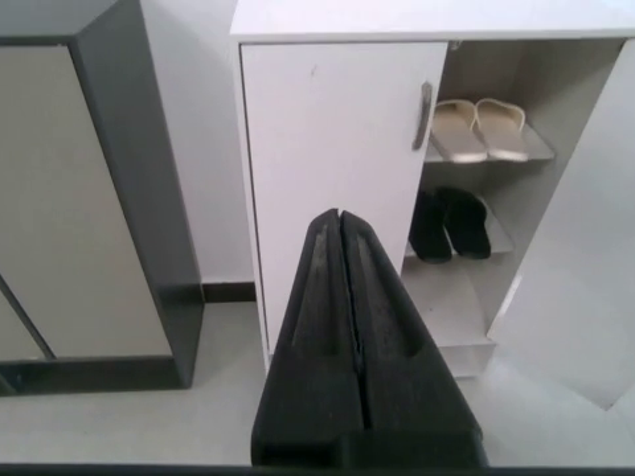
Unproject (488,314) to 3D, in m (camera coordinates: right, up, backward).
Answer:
(0.293, -0.131, -0.737)

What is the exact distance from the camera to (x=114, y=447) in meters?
0.698

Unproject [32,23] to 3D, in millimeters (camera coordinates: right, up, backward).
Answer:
(-289, 218, -420)

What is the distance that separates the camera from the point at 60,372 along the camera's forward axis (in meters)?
0.748

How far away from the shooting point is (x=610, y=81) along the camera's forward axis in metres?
0.478

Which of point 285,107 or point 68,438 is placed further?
point 68,438

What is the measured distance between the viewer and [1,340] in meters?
0.649

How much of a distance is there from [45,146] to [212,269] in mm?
462

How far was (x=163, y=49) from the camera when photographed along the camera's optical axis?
604 millimetres

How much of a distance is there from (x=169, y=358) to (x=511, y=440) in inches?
23.68

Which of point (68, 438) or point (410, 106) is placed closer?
point (410, 106)

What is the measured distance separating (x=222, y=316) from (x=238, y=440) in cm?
26.1

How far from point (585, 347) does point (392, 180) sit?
393mm

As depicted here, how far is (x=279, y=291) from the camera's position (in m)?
0.620

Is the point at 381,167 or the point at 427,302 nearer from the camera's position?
the point at 381,167

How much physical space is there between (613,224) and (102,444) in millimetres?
833

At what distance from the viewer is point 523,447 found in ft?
2.383

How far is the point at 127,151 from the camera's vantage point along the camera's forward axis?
1.687ft

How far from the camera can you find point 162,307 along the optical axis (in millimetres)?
633

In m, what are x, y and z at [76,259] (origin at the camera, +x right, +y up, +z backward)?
(-0.325, -0.029, -0.559)

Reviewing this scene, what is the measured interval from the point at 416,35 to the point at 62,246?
0.491 meters
